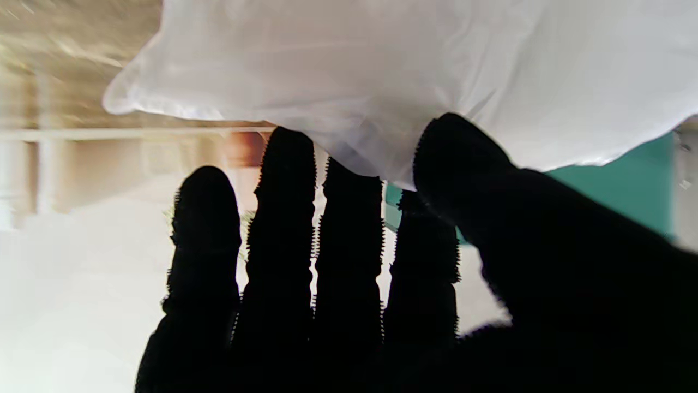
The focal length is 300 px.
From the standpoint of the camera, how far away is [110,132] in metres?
0.548

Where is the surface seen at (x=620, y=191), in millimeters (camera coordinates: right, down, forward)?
(232, -3, 242)

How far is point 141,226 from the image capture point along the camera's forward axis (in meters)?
0.599

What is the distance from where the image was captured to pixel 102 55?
0.757ft

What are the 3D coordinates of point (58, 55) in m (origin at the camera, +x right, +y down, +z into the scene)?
(-0.218, -0.109, 0.227)

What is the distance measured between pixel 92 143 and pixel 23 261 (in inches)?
10.71

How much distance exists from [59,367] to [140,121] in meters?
0.534

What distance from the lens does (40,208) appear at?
584 mm

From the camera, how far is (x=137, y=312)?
600 mm

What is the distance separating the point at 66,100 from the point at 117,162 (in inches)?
10.96

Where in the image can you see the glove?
(381,82)

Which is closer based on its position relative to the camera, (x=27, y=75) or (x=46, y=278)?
(x=27, y=75)

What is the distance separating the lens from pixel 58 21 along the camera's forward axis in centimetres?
18.2

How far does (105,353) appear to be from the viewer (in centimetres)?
59.4

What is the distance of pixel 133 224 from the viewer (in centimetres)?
59.8

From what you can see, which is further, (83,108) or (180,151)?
(180,151)

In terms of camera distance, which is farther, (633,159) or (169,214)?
(169,214)

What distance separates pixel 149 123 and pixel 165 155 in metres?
0.098
